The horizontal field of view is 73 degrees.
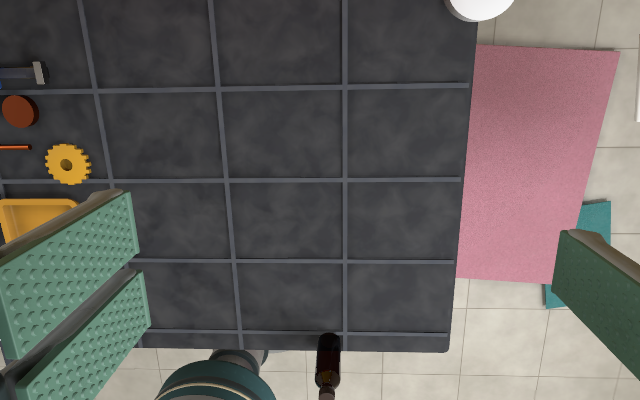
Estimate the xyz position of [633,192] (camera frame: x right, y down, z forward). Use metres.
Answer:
(1.037, -0.025, 1.440)

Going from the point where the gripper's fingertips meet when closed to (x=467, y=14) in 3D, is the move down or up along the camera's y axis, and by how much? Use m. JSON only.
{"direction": "up", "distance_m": 0.283}

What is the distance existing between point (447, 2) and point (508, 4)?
82 mm

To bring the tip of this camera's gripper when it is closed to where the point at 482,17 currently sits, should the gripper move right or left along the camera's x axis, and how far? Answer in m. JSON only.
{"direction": "right", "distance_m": 0.217}

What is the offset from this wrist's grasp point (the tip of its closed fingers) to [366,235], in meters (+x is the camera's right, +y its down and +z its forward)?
(0.072, 0.038, 0.586)

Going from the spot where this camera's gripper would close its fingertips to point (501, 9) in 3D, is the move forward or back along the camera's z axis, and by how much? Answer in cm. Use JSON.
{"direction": "forward", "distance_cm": 42.9}

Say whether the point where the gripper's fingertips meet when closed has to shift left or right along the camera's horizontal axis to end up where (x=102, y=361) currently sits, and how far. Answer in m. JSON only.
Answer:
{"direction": "left", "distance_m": 0.084}

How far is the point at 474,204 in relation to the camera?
57.23 inches

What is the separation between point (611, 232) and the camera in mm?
1488

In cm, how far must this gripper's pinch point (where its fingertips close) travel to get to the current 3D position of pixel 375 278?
62.9

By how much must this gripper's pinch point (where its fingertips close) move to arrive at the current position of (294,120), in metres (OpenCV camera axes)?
(-0.051, -0.152, 0.529)

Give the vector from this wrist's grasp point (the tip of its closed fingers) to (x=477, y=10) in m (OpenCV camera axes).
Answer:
(0.208, -0.286, 0.428)

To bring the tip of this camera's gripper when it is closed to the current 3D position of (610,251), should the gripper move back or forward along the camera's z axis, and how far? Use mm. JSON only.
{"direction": "back", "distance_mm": 29}

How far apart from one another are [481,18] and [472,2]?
0.03 meters

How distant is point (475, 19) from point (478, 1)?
2.3 cm

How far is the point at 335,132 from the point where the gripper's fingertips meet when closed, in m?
0.55

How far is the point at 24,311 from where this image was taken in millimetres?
114

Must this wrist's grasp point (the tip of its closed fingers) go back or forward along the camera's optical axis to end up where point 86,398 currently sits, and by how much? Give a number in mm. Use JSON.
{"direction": "back", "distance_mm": 33}

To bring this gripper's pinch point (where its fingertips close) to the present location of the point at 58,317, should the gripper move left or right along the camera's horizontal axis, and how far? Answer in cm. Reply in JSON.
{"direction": "left", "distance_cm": 8.6}

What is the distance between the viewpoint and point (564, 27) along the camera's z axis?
4.244 feet
